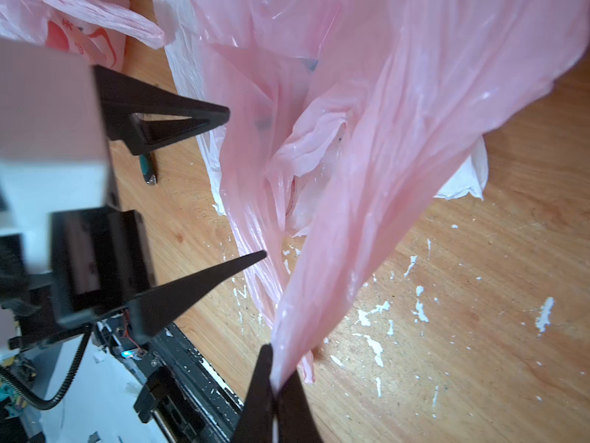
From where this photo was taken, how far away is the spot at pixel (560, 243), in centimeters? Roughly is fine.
22 centimeters

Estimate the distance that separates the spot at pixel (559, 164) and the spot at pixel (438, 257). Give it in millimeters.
112 millimeters

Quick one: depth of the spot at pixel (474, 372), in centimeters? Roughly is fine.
25 centimeters

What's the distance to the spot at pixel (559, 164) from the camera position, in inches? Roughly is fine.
9 inches

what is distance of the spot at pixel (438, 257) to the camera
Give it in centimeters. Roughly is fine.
25 centimeters

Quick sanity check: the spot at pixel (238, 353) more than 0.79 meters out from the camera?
no

